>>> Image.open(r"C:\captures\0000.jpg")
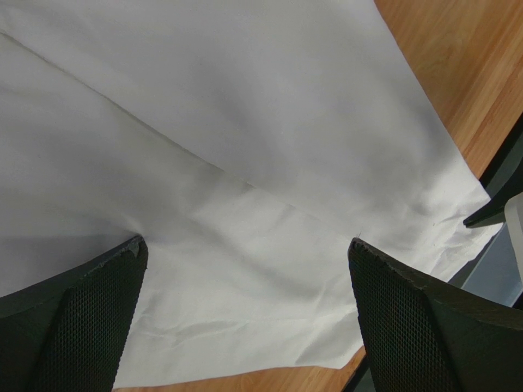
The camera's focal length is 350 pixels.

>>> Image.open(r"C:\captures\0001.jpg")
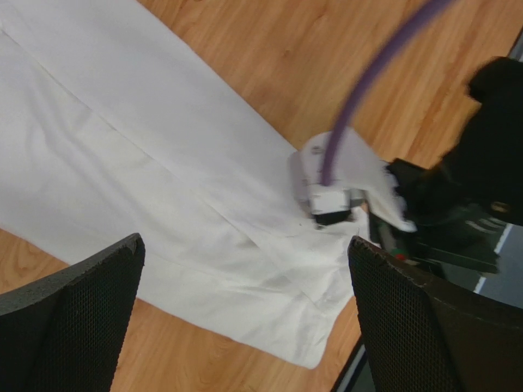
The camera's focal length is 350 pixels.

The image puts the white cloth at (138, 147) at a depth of 12.3 inches.
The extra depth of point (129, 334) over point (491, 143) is 7.6 inches.
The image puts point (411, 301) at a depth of 3.7 inches.
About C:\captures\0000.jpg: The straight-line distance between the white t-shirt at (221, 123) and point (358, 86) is 3.3 inches.
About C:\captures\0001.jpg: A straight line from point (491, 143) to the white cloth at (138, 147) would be 10.4 inches long.
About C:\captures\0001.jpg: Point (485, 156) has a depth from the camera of 5.6 inches.
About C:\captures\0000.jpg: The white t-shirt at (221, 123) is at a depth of 5.8 inches.
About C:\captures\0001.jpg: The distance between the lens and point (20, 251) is 11.3 inches.
